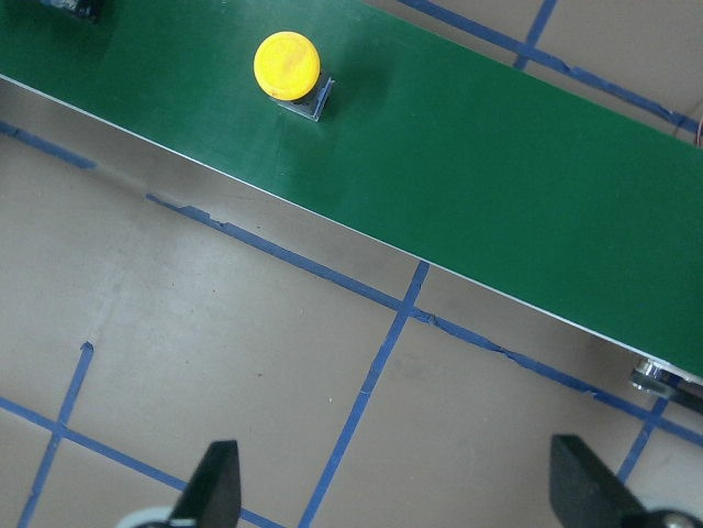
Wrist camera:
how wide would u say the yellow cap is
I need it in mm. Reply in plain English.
Side to side, the width of the yellow cap is about 41 mm.

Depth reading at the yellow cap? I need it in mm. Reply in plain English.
The photo places the yellow cap at a depth of 319 mm.

